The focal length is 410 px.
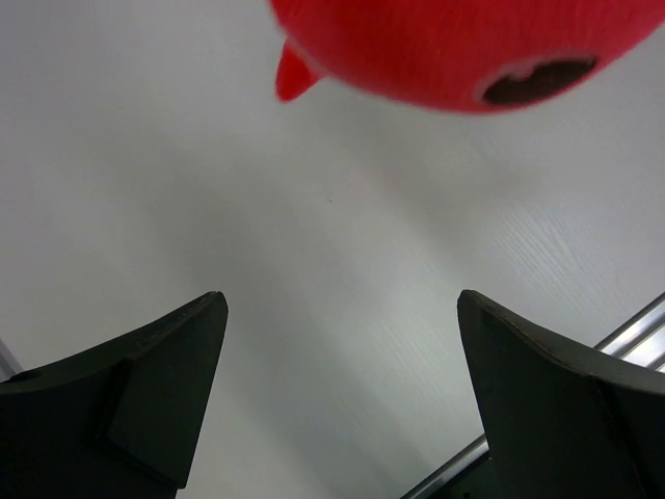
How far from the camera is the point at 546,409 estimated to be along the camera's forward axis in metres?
0.09

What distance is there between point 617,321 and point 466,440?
189 mm

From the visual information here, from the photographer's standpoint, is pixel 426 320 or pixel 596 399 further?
pixel 426 320

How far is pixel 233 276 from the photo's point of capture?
0.40 metres

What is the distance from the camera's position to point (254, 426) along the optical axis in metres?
0.40

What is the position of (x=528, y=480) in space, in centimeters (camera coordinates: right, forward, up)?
(4.4, 9.4, -5.4)

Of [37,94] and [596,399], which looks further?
[37,94]

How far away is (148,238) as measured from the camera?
0.41 meters

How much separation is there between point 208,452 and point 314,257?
0.22 m

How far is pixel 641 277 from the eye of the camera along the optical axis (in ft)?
1.29

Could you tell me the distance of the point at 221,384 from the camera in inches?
15.81

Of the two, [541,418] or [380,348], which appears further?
[380,348]

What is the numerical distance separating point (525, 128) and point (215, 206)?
316 millimetres

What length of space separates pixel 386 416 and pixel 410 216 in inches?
7.78

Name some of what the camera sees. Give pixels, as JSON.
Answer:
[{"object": "shark", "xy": [457, 47]}]

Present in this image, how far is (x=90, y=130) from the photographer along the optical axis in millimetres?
409

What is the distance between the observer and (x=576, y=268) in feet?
1.29

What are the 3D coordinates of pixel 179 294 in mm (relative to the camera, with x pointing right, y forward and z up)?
(-158, 404, -44)
